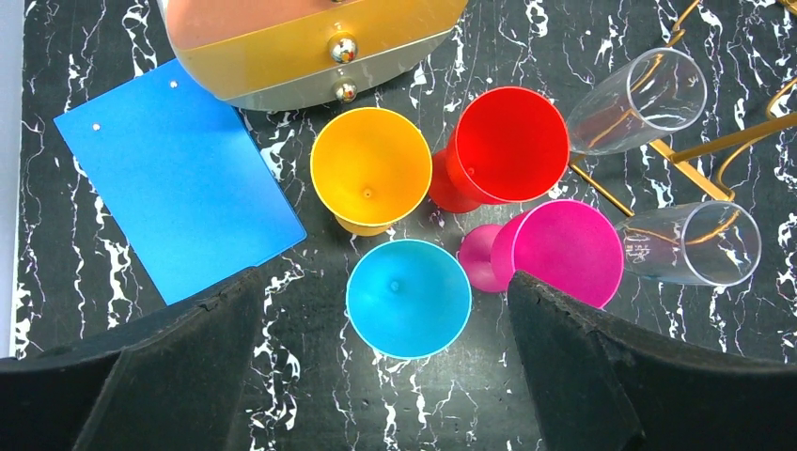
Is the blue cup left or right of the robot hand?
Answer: right
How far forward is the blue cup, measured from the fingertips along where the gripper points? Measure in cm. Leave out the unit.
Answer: 11.4
